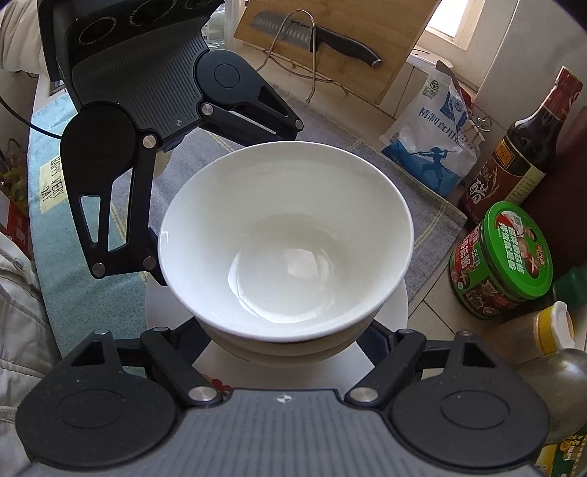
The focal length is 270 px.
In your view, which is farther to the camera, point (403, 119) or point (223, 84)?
point (403, 119)

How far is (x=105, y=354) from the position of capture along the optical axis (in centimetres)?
6.7

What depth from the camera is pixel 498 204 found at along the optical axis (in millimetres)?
205

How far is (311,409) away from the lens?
5.1 cm

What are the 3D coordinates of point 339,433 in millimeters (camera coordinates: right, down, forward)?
(10, 35, 43)

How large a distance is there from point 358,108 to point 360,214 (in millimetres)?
361

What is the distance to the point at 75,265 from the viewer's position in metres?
0.212

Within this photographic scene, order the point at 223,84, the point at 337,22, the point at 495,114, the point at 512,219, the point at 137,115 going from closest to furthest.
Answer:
1. the point at 137,115
2. the point at 223,84
3. the point at 512,219
4. the point at 495,114
5. the point at 337,22

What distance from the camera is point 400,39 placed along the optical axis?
25.7 centimetres

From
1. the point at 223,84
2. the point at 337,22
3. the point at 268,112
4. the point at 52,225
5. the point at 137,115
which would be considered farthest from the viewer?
the point at 337,22

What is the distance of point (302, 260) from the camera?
0.144 metres

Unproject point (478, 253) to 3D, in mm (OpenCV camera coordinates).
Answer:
(179, 3, 206)

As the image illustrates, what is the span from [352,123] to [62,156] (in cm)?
38.1

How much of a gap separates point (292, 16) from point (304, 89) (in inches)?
5.59

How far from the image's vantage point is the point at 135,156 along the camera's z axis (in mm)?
118

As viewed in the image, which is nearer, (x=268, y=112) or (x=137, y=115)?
(x=137, y=115)

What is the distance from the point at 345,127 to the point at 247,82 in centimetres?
25.5

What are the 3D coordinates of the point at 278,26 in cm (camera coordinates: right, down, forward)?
(-1.0, -39.0, 35.7)

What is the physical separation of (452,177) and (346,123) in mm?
178

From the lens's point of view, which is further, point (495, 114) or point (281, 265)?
point (495, 114)

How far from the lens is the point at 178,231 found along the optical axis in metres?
0.114

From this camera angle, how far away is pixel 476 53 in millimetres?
280

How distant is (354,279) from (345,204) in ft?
0.126
